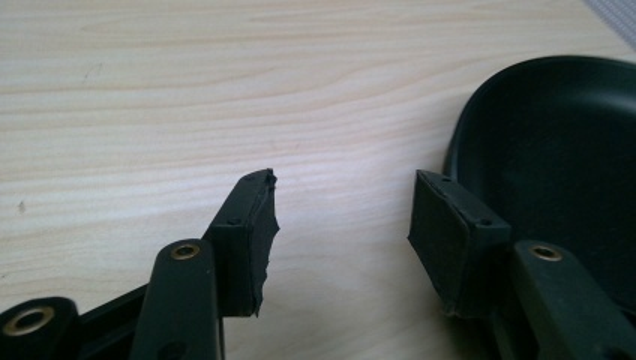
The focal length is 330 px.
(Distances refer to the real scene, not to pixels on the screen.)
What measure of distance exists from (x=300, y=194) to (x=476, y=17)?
0.213 m

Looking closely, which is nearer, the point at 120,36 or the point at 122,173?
the point at 122,173

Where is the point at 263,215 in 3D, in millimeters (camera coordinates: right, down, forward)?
(-14, 9, 85)

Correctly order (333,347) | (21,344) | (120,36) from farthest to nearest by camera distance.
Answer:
(120,36)
(333,347)
(21,344)

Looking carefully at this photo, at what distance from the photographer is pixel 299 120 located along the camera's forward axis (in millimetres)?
181

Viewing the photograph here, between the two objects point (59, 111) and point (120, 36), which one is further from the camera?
point (120, 36)

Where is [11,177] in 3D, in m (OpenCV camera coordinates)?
(-0.137, -0.001, 0.144)

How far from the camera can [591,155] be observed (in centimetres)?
17.9

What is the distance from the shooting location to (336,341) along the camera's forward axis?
128 mm

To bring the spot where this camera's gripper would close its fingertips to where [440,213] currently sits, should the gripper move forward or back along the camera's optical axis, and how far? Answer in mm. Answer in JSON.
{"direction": "back", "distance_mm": 27}

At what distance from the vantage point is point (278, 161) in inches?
6.54

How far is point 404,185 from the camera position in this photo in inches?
6.63

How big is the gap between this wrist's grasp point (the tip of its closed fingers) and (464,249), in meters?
0.046

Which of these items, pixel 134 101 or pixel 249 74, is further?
pixel 249 74

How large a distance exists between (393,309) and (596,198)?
0.415 ft

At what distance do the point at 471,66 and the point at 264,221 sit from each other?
202mm

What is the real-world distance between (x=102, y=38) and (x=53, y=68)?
33mm

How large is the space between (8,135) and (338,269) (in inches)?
6.62

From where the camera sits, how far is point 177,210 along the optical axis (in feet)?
0.482

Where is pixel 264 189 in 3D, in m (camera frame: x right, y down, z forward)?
(-0.015, 0.003, 0.092)

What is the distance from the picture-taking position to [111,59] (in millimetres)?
186

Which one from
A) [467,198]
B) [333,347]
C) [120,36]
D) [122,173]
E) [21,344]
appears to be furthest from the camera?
[120,36]

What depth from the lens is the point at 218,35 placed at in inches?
8.14

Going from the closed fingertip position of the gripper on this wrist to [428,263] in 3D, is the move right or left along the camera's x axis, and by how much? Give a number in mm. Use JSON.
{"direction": "right", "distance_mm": 22}

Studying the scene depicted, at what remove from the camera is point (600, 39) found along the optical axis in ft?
0.856

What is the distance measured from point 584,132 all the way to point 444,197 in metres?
0.155

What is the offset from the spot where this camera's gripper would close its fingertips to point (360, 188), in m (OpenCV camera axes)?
(0.012, -0.003, 0.051)
